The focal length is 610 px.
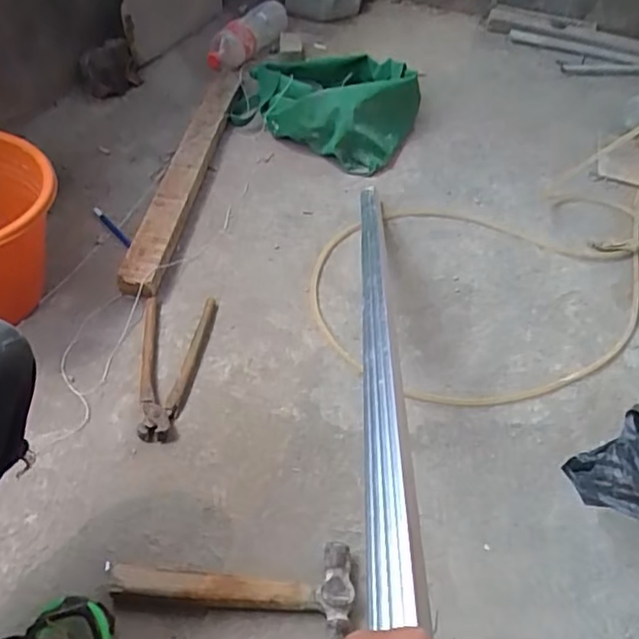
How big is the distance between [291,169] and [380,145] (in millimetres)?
185

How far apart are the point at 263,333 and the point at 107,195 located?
444 millimetres

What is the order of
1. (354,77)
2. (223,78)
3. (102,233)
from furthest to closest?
(223,78)
(354,77)
(102,233)

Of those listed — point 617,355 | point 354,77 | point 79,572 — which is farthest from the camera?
point 354,77

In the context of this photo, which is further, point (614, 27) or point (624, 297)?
point (614, 27)

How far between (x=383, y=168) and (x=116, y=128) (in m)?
0.588

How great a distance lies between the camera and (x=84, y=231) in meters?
1.040

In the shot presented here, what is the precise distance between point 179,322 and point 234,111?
624 mm

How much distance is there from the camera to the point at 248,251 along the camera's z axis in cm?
105.3

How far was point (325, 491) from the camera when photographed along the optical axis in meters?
0.750

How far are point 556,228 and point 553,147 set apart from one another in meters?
0.234

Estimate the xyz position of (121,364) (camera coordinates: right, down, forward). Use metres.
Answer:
(-0.277, 0.062, 0.853)

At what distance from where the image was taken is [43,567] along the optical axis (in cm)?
66.8

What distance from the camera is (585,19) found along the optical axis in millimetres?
1480

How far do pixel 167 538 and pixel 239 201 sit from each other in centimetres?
64.7

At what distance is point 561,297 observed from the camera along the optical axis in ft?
3.248

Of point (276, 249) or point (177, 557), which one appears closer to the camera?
point (177, 557)

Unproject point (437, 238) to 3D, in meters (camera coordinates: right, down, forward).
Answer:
(0.206, -0.141, 1.064)

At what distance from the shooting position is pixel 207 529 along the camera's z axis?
0.712 metres

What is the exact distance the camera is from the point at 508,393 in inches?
33.90

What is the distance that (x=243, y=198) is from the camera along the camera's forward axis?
1146 mm

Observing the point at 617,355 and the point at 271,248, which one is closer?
the point at 617,355

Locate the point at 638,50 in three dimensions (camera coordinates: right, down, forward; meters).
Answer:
(0.751, -0.632, 1.435)
